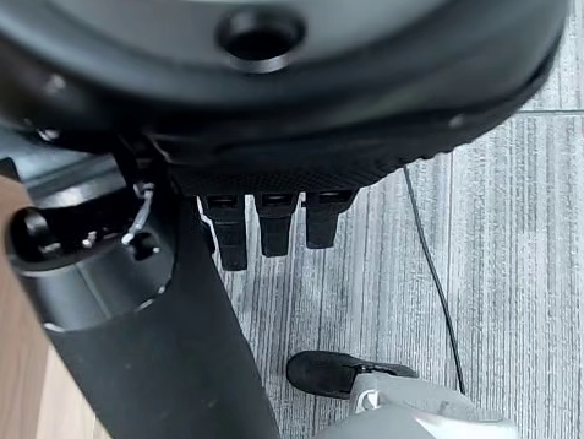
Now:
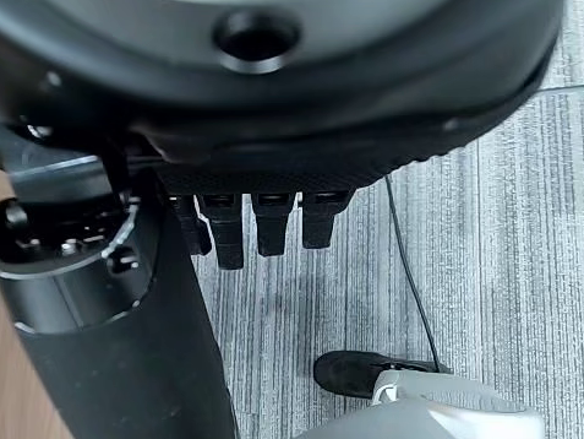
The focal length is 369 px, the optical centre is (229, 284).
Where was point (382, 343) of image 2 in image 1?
[354, 345]
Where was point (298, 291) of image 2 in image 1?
[274, 290]
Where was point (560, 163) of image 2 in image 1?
[525, 183]
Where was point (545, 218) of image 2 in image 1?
[509, 234]
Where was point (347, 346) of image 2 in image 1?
[320, 346]
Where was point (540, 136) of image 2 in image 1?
[509, 156]
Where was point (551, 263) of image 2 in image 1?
[512, 276]
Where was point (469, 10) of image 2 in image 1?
on the gripper
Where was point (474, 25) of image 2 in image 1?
on the gripper
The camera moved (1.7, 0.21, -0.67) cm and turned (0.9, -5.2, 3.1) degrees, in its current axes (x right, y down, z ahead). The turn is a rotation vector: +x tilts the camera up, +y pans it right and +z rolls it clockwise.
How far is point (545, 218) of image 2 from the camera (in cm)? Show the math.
Same point in image 1: (509, 234)
Lens distortion: small
Corrected for the turn = (509, 234) rotated by (-0.9, 5.2, -3.1) degrees = (562, 219)
Parallax in x = 562 − 545 = 17 px
Pixels from centre = 562 − 229 = 333 px
Depth = (focal length × move right − pixels from centre × move ahead) ÷ parallax = (369 × 1.7 − 333 × (-0.67)) ÷ 17 = (627.3 − (-223.11)) ÷ 17 = 850.41 ÷ 17 = 50.0 cm
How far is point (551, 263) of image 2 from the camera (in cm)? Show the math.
Same point in image 1: (512, 276)
Lens distortion: small
Corrected for the turn = (512, 276) rotated by (-0.9, 5.2, -3.1) degrees = (568, 264)
Parallax in x = 568 − 551 = 17 px
Pixels from centre = 568 − 229 = 339 px
Depth = (focal length × move right − pixels from centre × move ahead) ÷ parallax = (369 × 1.7 − 339 × (-0.67)) ÷ 17 = (627.3 − (-227.13)) ÷ 17 = 854.43 ÷ 17 = 50.3 cm
